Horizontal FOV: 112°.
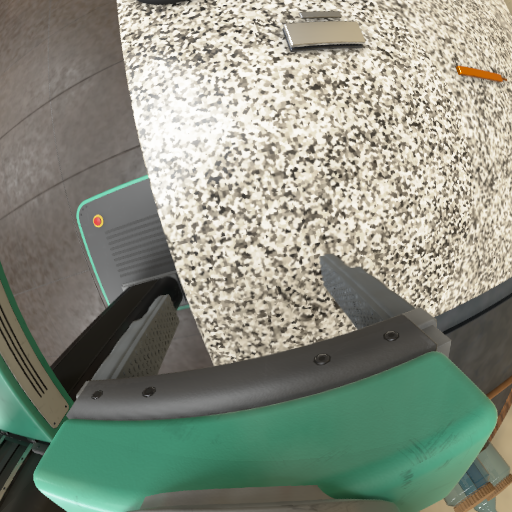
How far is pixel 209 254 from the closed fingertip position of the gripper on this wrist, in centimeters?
10.4

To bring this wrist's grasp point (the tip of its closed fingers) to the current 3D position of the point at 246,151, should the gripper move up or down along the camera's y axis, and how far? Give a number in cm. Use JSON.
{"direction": "up", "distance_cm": 13.0}

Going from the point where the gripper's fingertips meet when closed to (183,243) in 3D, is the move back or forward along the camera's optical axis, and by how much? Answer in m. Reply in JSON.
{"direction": "forward", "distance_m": 0.086}

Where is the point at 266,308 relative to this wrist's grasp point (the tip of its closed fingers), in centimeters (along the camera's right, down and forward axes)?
(1.9, 3.5, 11.0)

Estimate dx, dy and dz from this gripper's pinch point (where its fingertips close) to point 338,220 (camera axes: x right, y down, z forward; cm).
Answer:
(9.6, -6.3, 8.7)

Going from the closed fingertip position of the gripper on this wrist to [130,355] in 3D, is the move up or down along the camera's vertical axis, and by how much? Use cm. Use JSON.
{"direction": "down", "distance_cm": 2.2}

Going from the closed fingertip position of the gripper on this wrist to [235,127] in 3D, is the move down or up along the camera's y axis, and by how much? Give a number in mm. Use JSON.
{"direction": "up", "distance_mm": 155}

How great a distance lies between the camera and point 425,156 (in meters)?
0.255

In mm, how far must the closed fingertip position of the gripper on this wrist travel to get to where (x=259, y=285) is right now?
103

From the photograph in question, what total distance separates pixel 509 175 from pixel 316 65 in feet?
1.149

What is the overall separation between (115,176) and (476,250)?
128.9 cm

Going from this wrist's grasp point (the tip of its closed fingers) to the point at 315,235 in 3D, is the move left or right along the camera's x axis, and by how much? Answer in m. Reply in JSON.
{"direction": "right", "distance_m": 0.070}

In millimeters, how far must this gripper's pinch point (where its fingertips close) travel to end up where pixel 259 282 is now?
102

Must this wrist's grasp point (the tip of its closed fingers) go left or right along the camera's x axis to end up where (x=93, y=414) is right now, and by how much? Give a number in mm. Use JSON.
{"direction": "left", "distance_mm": 41}

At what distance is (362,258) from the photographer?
0.932ft

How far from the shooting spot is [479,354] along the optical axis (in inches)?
13.73

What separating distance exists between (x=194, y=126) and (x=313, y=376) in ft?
0.834

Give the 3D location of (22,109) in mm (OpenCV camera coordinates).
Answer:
(-1334, -837, 892)

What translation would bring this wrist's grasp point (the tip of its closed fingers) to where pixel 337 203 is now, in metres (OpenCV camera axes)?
(0.094, -0.081, 0.083)

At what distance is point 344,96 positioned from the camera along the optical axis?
23.6cm
